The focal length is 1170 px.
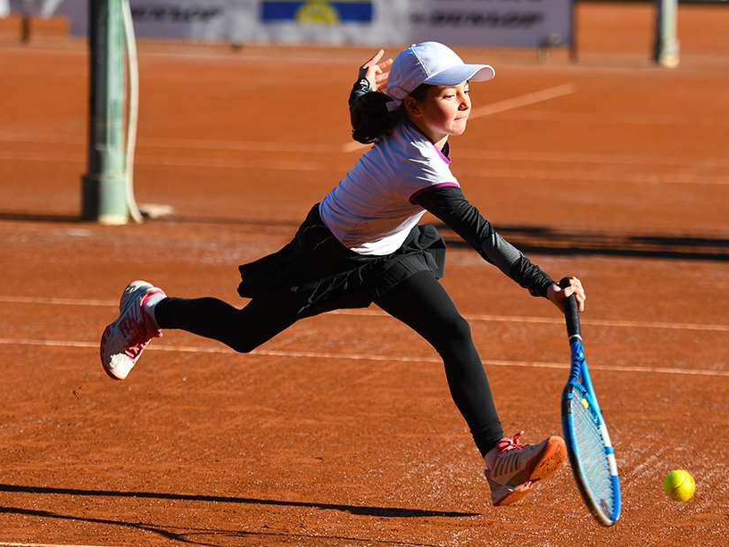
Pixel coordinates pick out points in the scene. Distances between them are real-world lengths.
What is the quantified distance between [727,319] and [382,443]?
12.2 feet

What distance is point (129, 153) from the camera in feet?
37.6

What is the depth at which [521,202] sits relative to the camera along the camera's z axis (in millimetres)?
13213

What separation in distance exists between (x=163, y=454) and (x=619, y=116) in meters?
15.9

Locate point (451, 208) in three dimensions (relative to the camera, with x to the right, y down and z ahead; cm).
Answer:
(31, -23, 421)

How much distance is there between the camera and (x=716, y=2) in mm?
55273

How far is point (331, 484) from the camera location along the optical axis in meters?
5.01

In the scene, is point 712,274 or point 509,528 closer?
point 509,528

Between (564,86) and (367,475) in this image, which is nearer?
(367,475)

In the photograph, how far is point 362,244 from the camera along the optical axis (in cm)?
462

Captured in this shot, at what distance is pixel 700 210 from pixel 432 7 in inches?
499

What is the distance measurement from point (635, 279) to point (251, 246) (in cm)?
335

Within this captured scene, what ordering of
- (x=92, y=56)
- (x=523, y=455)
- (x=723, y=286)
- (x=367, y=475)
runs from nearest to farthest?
(x=523, y=455), (x=367, y=475), (x=723, y=286), (x=92, y=56)

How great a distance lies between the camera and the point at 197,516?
463 centimetres

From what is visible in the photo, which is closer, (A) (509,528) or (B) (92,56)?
(A) (509,528)

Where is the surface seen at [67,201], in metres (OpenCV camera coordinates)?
(-3.22, -0.78, 12.79)

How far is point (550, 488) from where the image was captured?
16.6ft

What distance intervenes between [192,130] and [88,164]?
6.53 m

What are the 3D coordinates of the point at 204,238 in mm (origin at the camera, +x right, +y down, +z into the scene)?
(-1467, -320, 10817)

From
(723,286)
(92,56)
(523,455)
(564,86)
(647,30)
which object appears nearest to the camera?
(523,455)

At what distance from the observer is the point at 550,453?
4153mm

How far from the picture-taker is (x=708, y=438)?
5736mm

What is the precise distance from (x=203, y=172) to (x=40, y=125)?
16.1ft
